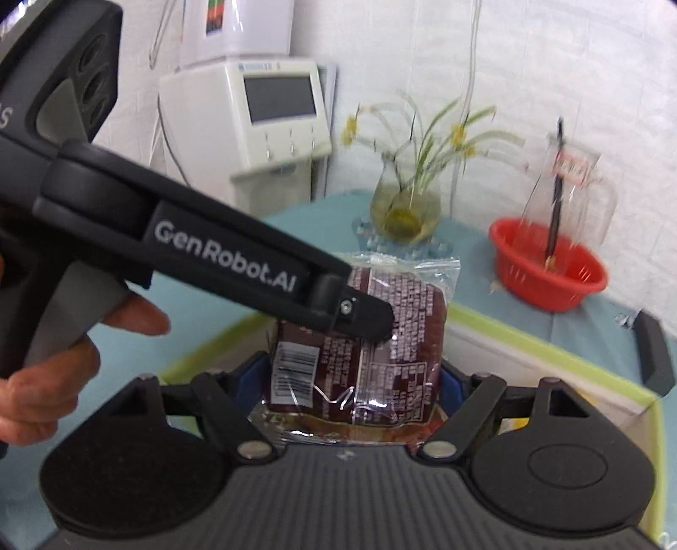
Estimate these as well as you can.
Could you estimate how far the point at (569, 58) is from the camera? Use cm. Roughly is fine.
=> 30 centimetres.
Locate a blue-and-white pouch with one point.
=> No blue-and-white pouch in view, so I can't say.
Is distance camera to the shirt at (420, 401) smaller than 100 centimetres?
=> No shirt in view, so I can't say.
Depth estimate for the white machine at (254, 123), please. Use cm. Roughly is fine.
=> 50 centimetres.
